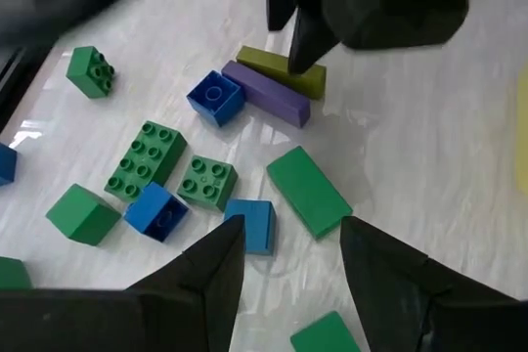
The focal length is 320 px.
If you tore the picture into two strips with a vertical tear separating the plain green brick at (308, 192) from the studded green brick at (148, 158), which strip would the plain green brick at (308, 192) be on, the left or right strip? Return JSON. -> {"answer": "right"}
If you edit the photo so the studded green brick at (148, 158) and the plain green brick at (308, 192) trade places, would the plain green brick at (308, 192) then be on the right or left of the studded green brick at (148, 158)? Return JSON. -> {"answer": "left"}
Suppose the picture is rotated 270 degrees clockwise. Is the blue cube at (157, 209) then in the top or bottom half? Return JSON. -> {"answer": "bottom"}
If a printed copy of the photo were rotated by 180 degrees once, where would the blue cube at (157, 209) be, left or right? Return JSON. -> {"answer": "right"}
